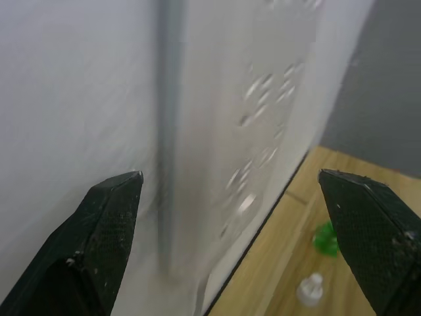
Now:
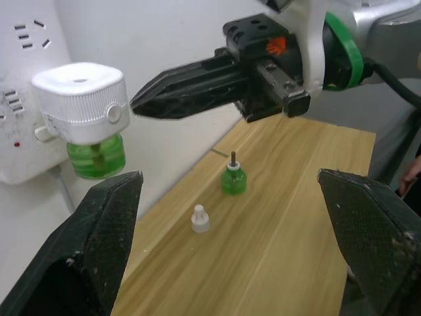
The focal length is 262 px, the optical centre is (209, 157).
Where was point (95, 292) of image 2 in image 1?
on the gripper
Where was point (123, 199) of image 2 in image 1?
on the gripper
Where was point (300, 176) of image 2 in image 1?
hidden
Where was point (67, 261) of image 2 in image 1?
on the gripper
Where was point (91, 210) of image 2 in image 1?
on the gripper
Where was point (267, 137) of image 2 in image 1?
hidden
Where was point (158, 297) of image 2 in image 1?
out of view
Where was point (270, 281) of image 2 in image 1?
out of view
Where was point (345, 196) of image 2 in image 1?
on the gripper
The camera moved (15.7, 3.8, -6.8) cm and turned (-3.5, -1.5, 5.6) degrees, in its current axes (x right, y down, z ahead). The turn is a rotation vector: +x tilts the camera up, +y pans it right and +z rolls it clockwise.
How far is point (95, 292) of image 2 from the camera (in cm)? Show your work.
Match in image 1: it moves with the camera, so can't triangulate
Depth ≈ 6.2 cm
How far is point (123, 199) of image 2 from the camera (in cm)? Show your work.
Match in image 1: it moves with the camera, so can't triangulate
Depth ≈ 8.2 cm
